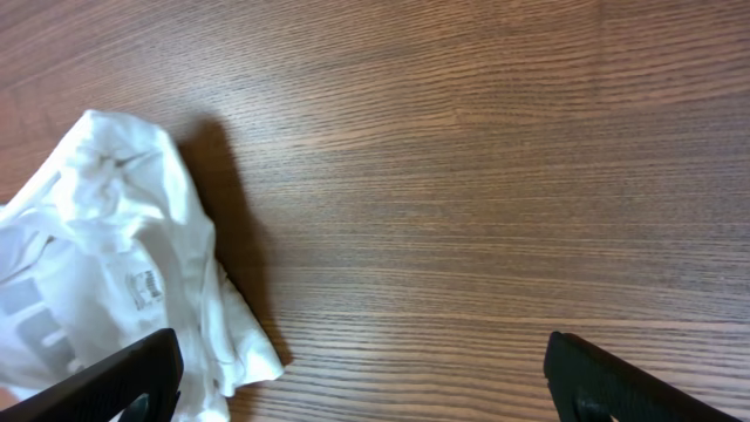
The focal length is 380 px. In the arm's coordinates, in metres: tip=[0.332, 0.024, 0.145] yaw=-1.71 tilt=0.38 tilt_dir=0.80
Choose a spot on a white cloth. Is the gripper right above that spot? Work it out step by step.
White cloth: at (113, 274)
Spot straight below the gripper: (447, 216)
Error right in the picture ≈ -0.220 m
Error up in the picture ≈ -0.045 m
Picture right, in the arm's axes = (cos(yaw), sin(yaw)) = (cos(-1.71), sin(-1.71)) = (-0.139, -0.990)
Picture up, in the arm's axes = (-sin(yaw), cos(yaw)) = (0.990, -0.139)
Move = error right × picture right + error up × picture up = -0.220 × (-0.139, -0.990) + (-0.045) × (0.990, -0.139) = (-0.014, 0.224) m
New position = tip + move = (0.332, 0.024) + (-0.014, 0.224) = (0.318, 0.248) m
Length of the move = √((-0.014)² + 0.224²) = 0.224 m
Lined up (within 0.02 m)? 0.224 ≥ 0.02, so no
